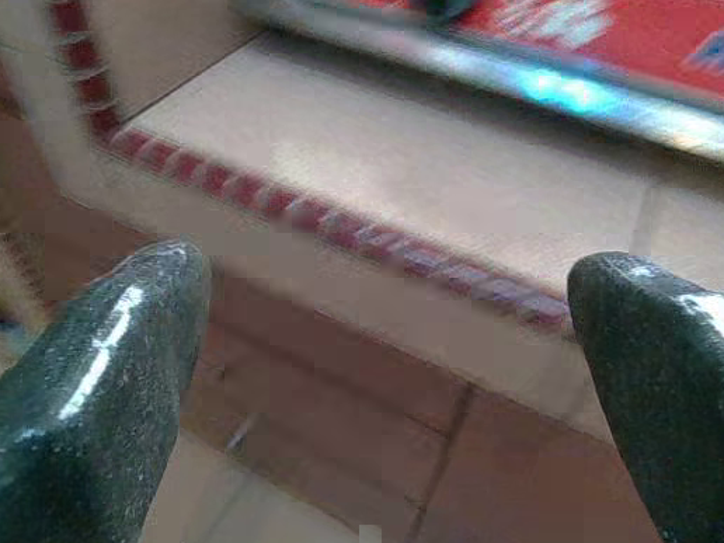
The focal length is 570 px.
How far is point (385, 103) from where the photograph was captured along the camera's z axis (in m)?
0.34

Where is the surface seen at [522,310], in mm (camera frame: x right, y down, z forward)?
(70, 17, 247)

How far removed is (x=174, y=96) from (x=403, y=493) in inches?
19.15

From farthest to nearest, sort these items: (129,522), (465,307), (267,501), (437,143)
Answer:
(267,501)
(437,143)
(465,307)
(129,522)

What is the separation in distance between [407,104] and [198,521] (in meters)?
0.74

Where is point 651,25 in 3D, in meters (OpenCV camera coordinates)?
(0.141, -0.119, 0.270)

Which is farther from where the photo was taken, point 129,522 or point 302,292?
point 302,292

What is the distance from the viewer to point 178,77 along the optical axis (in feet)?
1.09

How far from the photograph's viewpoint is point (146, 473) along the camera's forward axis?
7.5 cm

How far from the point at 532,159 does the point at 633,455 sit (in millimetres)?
246

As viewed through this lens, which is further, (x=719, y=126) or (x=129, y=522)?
(x=719, y=126)

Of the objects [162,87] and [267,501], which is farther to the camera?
[267,501]

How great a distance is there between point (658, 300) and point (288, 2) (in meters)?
0.35

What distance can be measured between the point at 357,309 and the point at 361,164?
0.08m

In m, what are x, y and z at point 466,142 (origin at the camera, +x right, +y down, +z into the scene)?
(0.059, -0.073, 0.316)

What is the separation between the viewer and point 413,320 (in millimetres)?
290

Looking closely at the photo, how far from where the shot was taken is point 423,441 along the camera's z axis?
1.673ft

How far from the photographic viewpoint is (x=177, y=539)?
2.726ft

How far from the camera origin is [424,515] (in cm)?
65.2

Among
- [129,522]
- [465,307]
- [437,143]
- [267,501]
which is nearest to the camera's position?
[129,522]

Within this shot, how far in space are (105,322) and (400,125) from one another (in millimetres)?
279

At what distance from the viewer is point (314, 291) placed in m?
0.32

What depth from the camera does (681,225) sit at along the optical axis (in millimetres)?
273
